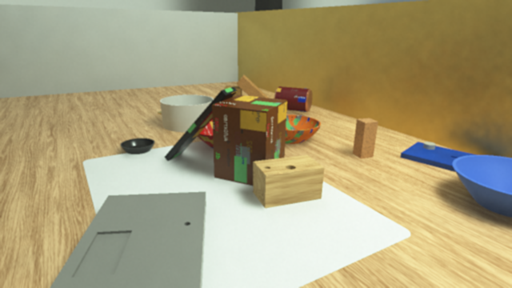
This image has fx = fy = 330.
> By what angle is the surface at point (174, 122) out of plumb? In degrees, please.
3 deg
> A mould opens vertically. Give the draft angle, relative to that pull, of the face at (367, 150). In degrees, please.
0 deg
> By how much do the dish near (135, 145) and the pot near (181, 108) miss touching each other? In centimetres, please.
11.0 centimetres
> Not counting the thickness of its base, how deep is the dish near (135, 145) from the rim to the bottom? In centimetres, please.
1.3 centimetres
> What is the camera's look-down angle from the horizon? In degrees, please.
19 deg
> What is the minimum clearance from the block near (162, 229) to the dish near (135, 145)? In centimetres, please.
21.2 centimetres
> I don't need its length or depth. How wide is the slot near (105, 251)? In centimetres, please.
4.0 centimetres
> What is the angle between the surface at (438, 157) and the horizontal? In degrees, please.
1 deg
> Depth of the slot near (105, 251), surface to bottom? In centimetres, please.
0.3 centimetres
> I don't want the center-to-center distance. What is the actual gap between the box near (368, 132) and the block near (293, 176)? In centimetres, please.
18.1 centimetres
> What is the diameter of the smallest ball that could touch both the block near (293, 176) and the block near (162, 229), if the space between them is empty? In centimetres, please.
8.1 centimetres
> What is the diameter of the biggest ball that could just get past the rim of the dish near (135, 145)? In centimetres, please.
6.6 centimetres
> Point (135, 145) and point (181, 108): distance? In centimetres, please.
14.9 centimetres
